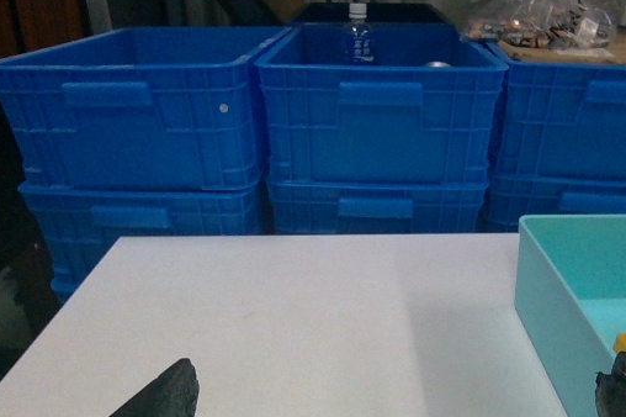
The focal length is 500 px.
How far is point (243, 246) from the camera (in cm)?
63.3
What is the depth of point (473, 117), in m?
0.633
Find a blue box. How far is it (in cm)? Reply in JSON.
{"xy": [154, 107], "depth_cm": 58.4}
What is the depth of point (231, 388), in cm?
42.8
